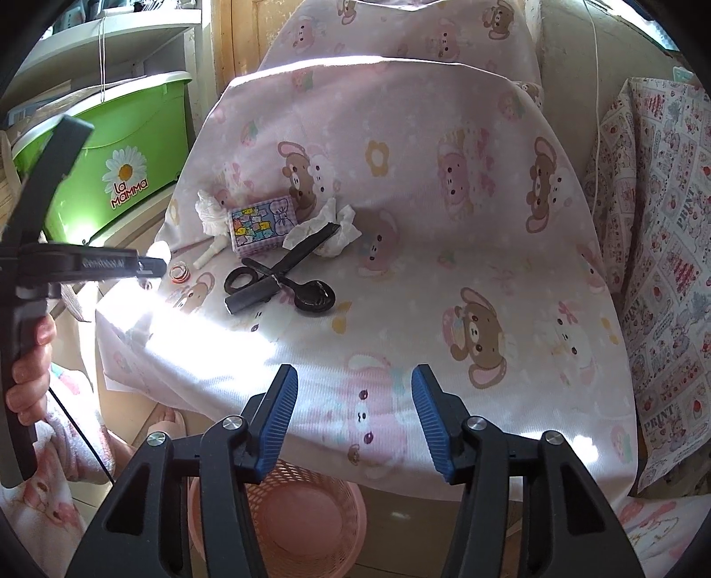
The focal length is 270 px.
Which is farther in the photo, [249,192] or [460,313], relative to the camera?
[249,192]

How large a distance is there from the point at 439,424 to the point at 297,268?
21.3cm

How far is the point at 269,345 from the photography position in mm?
195

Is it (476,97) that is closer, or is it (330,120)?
(476,97)

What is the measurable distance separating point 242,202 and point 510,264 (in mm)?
320

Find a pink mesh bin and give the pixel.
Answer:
[302, 520]

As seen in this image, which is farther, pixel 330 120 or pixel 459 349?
pixel 330 120

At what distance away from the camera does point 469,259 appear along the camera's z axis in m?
0.27

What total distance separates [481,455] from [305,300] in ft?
0.60

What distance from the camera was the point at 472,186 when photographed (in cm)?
22.9

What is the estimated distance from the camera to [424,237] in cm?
27.5

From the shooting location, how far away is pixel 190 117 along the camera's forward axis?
0.49 meters

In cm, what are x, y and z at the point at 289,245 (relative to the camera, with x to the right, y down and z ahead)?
(-6.9, -5.7, 28.2)

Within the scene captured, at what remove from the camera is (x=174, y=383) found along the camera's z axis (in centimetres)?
18.8

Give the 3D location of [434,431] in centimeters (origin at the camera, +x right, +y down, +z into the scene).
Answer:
(2.7, 4.5, 8.3)

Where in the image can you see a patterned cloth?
(662,248)

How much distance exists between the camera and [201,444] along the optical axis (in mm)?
64

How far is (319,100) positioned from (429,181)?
0.14 metres

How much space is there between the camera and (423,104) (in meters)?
0.19
